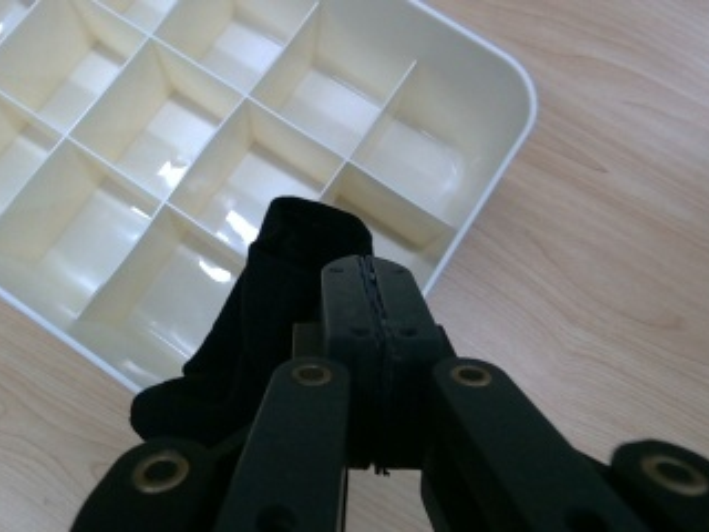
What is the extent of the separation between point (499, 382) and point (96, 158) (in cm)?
21.3

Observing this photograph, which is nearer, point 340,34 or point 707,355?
point 340,34

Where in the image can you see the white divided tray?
[499,134]

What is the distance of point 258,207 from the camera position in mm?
261

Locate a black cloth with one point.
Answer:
(278, 289)

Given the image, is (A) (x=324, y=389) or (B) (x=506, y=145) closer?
(A) (x=324, y=389)

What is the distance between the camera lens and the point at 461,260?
26.9 centimetres

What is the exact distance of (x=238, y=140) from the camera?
24.6 cm

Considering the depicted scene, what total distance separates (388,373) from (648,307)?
24.7 cm

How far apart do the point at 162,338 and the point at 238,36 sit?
6.98 inches

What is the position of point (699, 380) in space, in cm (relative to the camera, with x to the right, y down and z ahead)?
(18.3, 6.1, 26.9)

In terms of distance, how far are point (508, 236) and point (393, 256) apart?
0.07 m

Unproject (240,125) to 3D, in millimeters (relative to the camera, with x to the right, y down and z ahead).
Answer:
(-57, -70, 236)

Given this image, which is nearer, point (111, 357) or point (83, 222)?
point (111, 357)

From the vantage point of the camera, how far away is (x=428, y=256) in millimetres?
246

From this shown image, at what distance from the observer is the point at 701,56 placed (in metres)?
0.30

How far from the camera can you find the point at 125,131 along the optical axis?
248mm

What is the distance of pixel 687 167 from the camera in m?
0.29

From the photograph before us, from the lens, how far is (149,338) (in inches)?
9.62
